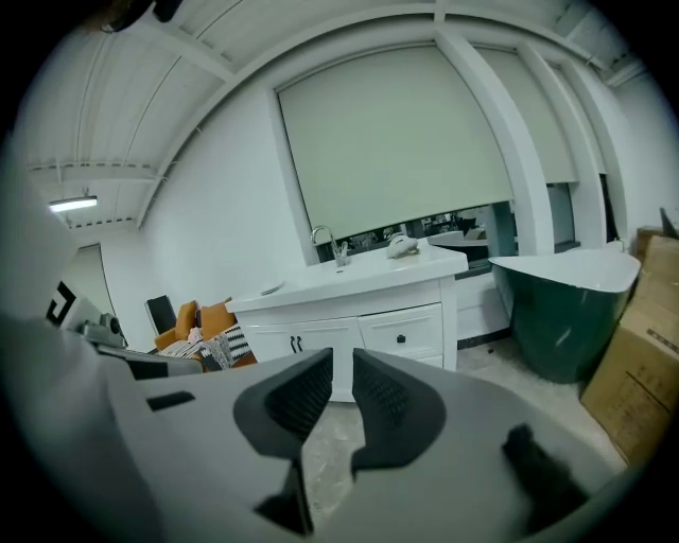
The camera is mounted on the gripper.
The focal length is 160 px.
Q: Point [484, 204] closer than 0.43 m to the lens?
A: No.
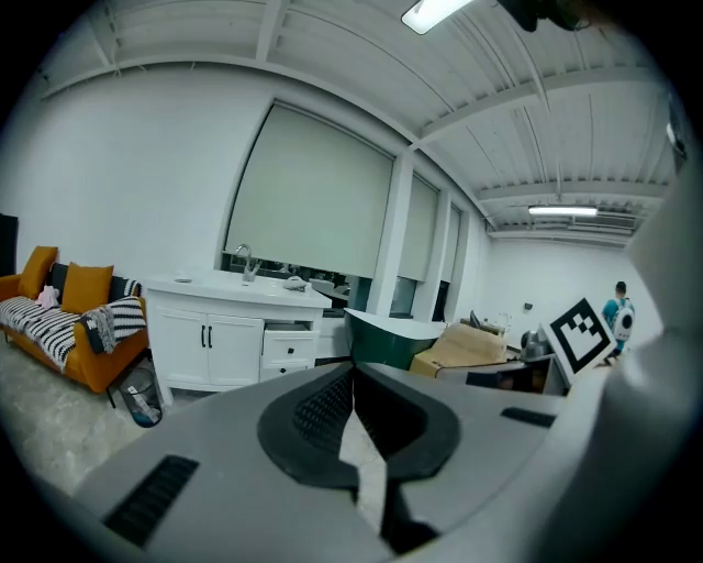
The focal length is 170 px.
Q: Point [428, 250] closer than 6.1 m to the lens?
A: Yes.
